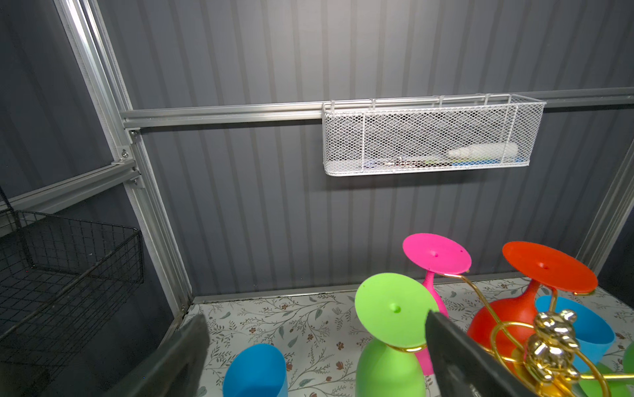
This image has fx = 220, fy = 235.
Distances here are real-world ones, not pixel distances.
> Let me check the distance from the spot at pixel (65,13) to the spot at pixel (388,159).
60.6 centimetres.
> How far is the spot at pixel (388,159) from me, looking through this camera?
40.4 centimetres.
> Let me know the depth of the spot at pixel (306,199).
57.0 centimetres.
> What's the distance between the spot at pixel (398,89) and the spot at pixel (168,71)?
47.9 centimetres.
